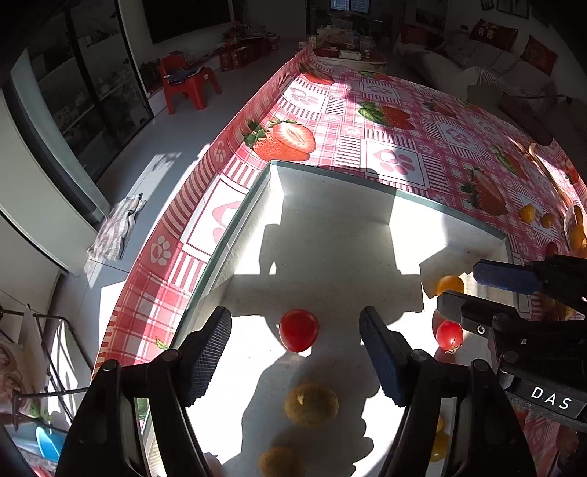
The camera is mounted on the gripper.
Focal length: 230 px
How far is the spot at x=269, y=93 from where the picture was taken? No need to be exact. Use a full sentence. The depth of the spot at x=269, y=93 is 22 centimetres.
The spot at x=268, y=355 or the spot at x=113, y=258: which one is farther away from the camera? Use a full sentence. Depth comparison of the spot at x=268, y=355 and the spot at x=113, y=258: the farther is the spot at x=113, y=258.
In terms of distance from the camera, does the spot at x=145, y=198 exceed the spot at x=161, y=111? no
